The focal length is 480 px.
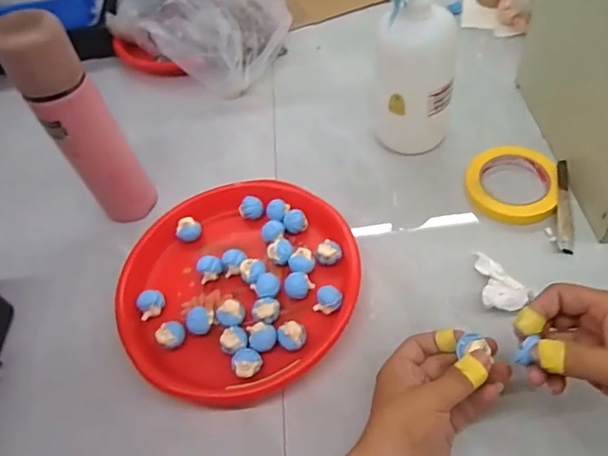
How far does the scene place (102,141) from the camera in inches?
20.32

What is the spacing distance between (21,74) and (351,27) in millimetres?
515

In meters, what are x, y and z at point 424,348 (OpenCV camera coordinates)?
(0.108, 0.107, 0.425)

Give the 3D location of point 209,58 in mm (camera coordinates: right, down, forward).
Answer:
(-142, -257, 717)

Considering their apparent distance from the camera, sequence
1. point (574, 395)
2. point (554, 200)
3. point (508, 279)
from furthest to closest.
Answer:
point (554, 200), point (508, 279), point (574, 395)

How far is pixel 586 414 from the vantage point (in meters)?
0.407

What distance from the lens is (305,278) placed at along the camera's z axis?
506 millimetres

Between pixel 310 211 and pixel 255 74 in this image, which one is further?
pixel 255 74

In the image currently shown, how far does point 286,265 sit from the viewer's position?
0.529 meters

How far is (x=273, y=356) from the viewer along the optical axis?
1.554 feet

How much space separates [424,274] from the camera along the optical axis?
0.516 m

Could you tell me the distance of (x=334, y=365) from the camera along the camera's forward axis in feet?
1.546

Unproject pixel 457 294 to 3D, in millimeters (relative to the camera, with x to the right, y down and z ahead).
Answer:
(162, 70, 496)

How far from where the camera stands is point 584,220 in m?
0.521

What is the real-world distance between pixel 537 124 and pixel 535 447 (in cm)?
40.4

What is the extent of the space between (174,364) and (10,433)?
0.534ft

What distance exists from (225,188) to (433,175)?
0.833 ft

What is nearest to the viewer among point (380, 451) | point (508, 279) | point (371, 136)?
point (380, 451)

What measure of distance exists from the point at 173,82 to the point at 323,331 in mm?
486

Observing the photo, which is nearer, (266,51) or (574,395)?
(574,395)

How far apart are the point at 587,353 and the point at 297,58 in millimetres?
603

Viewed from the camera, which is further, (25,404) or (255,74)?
(255,74)

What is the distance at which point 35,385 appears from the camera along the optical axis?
1.647 ft
